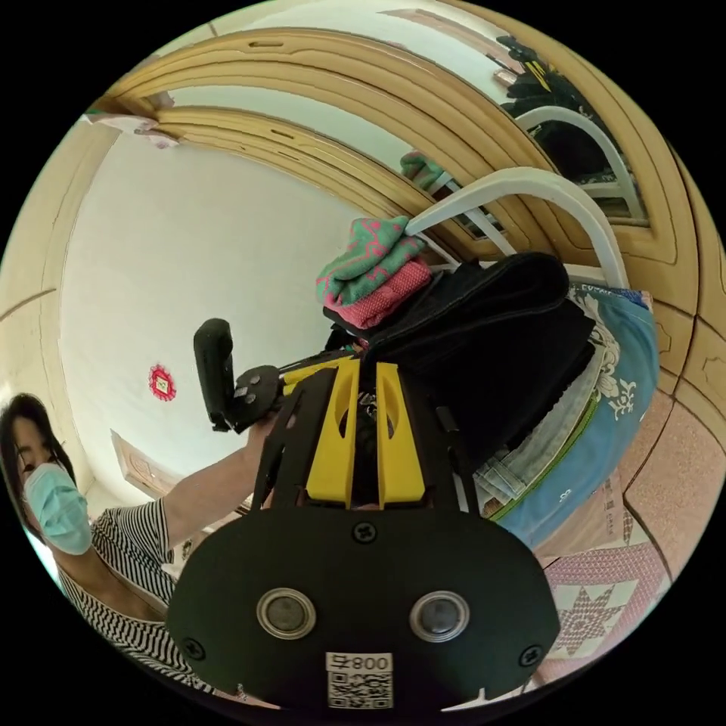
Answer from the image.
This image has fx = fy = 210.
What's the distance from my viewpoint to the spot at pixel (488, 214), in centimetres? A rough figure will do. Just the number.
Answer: 32
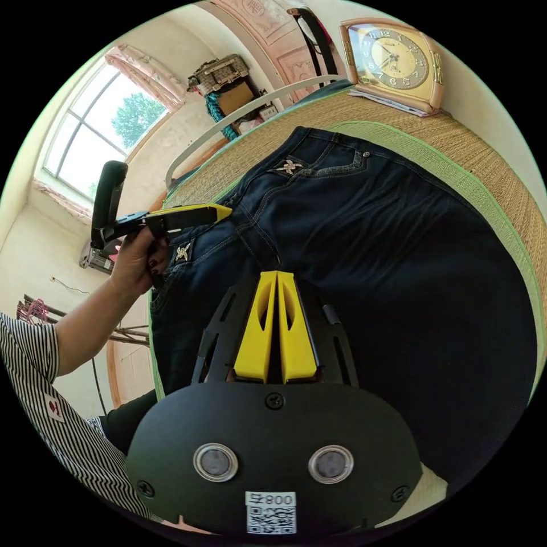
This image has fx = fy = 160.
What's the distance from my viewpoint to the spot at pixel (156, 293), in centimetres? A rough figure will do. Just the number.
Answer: 21
